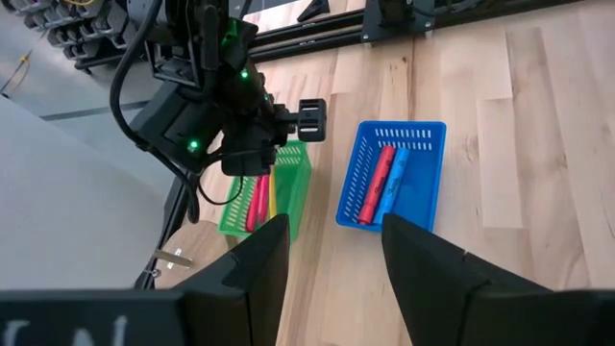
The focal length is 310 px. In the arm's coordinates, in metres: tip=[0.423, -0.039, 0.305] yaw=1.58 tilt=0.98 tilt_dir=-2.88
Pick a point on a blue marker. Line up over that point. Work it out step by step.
Blue marker: at (398, 167)
Going straight down, the gripper lands at: (416, 334)
Offset right in the picture ≈ 0.015 m (measured parallel to the ground, though from here the point appears left of the landing spot)
Offset up in the picture ≈ 0.203 m
Picture right, in the arm's axes = (cos(yaw), sin(yaw)) = (cos(1.58), sin(1.58)) = (-0.009, 1.000)
Picture up, in the arm's axes = (-sin(yaw), cos(yaw)) = (-1.000, -0.009)
Move = offset right * picture right + offset up * picture up = 0.015 * (-0.009, 1.000) + 0.203 * (-1.000, -0.009) = (-0.203, 0.013) m
New position = tip + move = (0.423, -0.039) + (-0.203, 0.013) = (0.220, -0.026) m
Distance to move = sqrt((-0.203)^2 + 0.013^2) = 0.203 m
Lined up before moving (within 0.02 m)? 0.203 >= 0.02, so no
